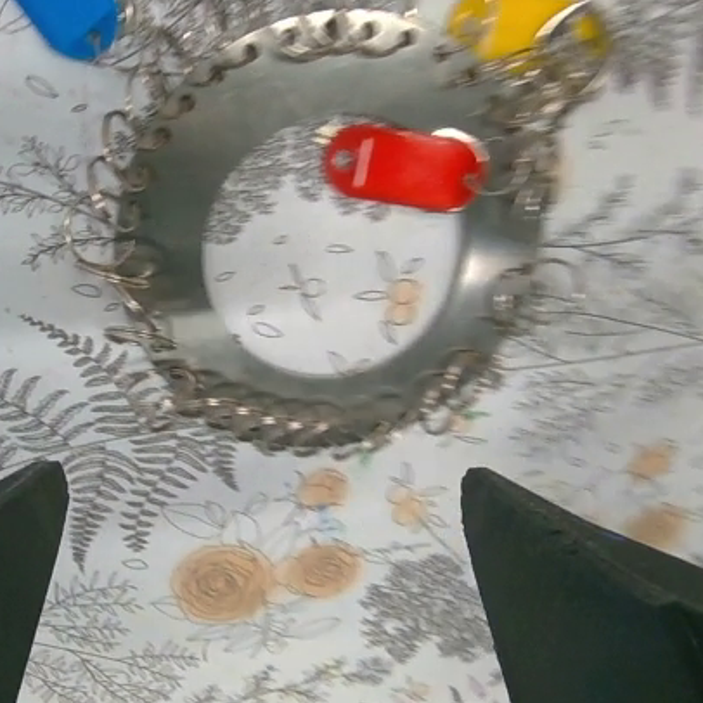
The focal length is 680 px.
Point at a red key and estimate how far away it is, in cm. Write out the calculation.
Position in the image: (402, 163)
Edge pixels: (322, 162), (484, 174)
Size in the image = sqrt((484 - 322)**2 + (174 - 162)**2) = 162 px
Real size ~ 5.2 cm
Depth = focal length * real size / size in the image = 680 * 5.2 / 162 = 21.8 cm
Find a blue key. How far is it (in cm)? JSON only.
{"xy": [64, 7], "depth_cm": 17.7}
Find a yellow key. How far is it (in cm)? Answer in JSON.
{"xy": [523, 19], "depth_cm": 19.8}
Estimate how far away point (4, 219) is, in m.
0.202
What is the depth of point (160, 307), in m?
0.220
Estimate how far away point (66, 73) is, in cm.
18.8
